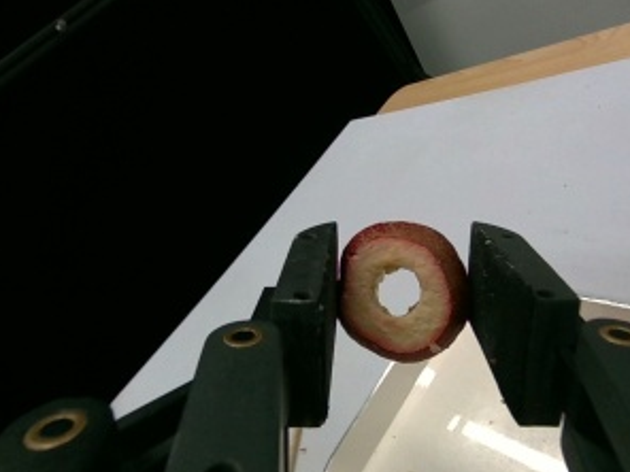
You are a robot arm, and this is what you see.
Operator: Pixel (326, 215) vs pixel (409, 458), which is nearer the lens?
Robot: Pixel (409, 458) sits closer.
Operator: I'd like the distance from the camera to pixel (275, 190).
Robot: About 136.2 centimeters from the camera.
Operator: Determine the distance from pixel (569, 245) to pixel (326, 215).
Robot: roughly 27.1 centimeters
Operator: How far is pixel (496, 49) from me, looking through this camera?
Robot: The camera is 147.6 centimeters from pixel (496, 49).
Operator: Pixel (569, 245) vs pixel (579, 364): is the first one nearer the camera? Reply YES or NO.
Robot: NO
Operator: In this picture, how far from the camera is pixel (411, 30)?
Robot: Pixel (411, 30) sits about 160.9 centimeters away.
